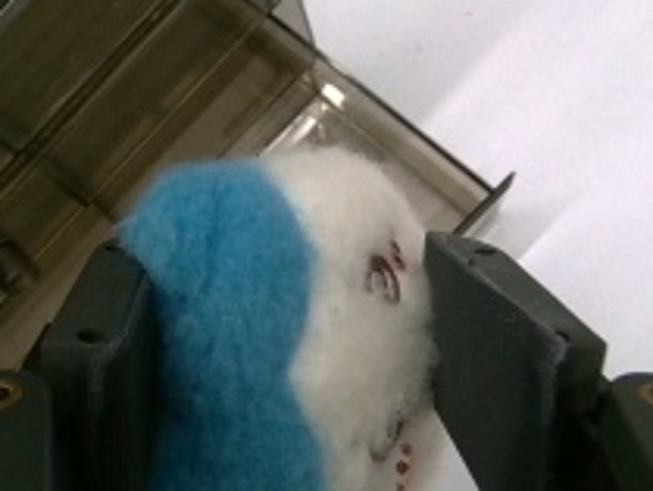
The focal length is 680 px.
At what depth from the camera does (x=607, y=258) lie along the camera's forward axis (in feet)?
0.613

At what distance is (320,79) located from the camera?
208 mm

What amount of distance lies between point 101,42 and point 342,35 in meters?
0.091

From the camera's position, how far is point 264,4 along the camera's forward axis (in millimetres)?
177

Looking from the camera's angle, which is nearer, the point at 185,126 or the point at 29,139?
the point at 29,139

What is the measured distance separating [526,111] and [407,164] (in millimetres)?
36

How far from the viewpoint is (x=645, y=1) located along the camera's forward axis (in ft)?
0.670

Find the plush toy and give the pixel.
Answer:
[276,361]

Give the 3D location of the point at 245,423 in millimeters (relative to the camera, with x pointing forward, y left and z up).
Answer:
(68, 8, -18)

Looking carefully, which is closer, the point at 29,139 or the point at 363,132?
the point at 29,139

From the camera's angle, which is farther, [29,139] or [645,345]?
[645,345]

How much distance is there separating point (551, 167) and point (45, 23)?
13.5 cm

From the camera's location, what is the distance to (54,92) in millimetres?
139

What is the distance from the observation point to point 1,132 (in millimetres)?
134

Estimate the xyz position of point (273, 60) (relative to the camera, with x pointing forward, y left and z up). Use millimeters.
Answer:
(210, 17, 56)

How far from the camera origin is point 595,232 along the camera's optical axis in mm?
189

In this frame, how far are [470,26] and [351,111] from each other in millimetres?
42

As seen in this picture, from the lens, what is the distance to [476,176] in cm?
19.4
